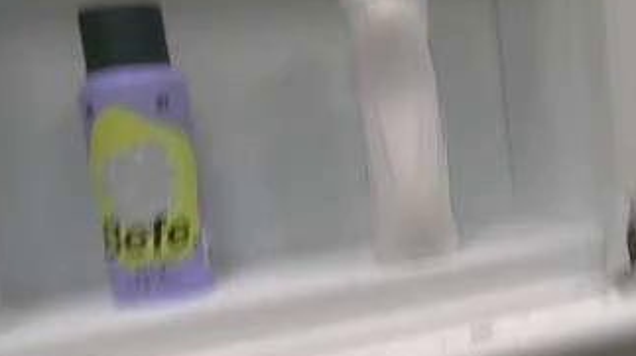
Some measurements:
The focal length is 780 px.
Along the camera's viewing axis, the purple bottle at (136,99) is 304 mm out.
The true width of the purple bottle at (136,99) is 41 mm.
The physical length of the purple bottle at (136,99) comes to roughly 117 mm.
